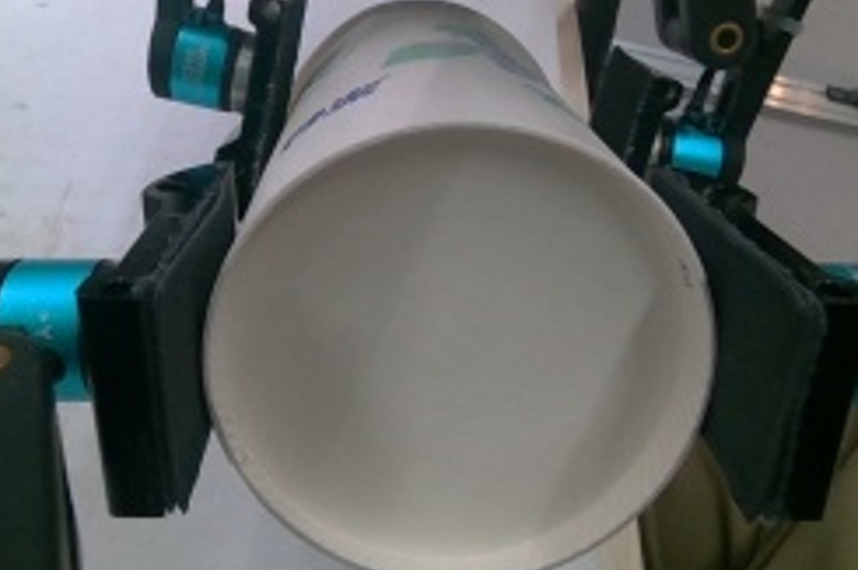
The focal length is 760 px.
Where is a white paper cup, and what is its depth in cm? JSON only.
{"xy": [460, 319], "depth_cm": 8.0}
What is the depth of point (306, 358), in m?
0.081
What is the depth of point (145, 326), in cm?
7.4
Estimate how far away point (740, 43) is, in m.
0.120
